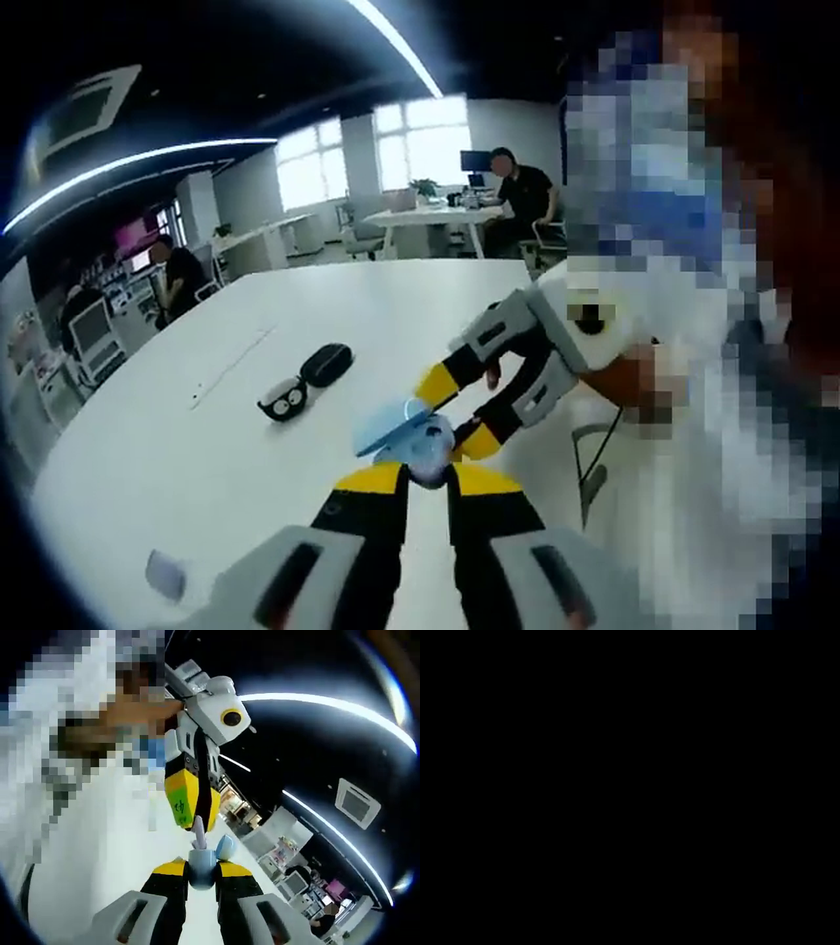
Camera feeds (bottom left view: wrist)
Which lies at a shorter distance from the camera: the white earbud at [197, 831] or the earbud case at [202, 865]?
earbud case
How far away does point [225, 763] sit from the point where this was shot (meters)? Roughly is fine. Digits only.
5.5
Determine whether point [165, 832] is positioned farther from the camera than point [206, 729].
yes
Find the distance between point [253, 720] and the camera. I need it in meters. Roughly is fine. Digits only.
2.7
